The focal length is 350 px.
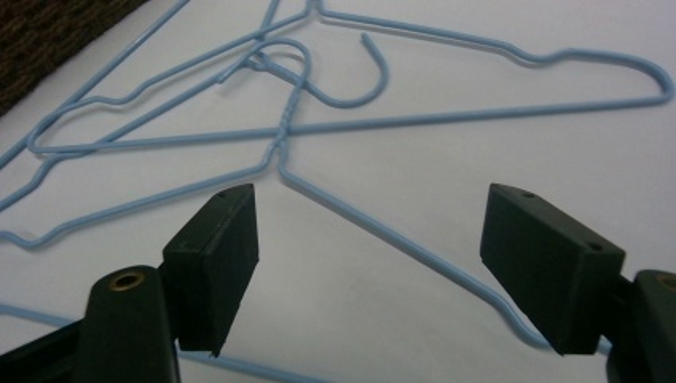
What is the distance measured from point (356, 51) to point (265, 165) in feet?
0.331

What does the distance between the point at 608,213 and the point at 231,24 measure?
10.77 inches

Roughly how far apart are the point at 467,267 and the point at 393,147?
0.251 feet

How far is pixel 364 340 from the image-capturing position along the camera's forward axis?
0.520 feet

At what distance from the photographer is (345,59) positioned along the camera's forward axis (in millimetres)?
234

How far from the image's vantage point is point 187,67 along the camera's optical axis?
0.252m

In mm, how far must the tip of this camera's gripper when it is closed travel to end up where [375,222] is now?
71

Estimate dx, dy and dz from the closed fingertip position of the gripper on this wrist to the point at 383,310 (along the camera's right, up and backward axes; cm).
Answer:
(1.3, -4.9, -5.0)

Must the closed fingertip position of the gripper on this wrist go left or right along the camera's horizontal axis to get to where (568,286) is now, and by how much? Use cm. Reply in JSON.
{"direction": "right", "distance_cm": 3.8}

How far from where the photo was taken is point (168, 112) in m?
0.239

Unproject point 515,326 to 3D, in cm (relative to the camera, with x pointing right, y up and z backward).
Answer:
(7.8, -5.9, -15.1)

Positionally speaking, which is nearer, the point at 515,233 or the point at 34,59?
the point at 515,233

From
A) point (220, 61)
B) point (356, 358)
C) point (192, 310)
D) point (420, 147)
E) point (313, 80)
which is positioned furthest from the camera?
point (220, 61)

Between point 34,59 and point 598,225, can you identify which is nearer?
point 598,225

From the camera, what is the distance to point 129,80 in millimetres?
259

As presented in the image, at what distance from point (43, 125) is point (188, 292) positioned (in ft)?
0.858

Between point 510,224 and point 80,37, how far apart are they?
33.8cm

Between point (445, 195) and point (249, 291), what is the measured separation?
0.113 metres

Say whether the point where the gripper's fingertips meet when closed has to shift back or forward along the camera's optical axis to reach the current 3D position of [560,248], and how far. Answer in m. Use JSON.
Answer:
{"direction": "back", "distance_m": 0.041}

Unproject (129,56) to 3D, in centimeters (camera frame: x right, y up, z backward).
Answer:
(-16.3, 10.6, -27.0)

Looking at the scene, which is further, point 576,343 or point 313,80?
point 313,80

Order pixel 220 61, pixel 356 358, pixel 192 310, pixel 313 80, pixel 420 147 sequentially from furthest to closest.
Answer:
pixel 220 61, pixel 313 80, pixel 420 147, pixel 356 358, pixel 192 310

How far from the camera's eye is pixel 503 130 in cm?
19.3

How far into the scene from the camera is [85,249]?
0.202m

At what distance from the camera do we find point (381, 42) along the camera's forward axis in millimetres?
235

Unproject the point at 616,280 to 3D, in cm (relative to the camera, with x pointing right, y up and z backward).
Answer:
(5.4, -1.7, -6.7)

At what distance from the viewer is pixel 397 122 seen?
20.6 centimetres
